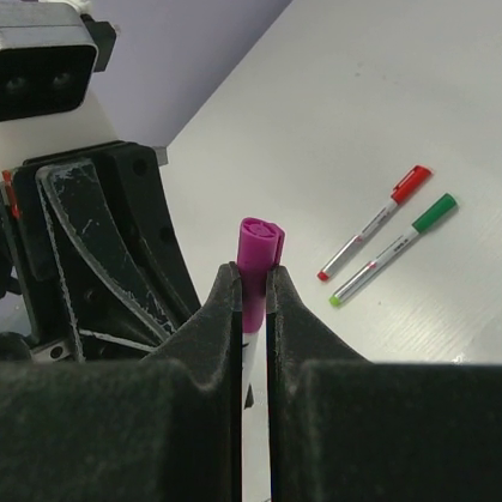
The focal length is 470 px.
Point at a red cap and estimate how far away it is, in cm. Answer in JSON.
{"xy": [417, 175], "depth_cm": 42.9}
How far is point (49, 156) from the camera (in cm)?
20.3
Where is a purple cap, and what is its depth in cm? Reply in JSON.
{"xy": [260, 239], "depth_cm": 13.5}
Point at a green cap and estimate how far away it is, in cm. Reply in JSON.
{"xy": [447, 203], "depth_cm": 40.1}
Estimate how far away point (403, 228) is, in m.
0.425
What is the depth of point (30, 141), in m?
0.200
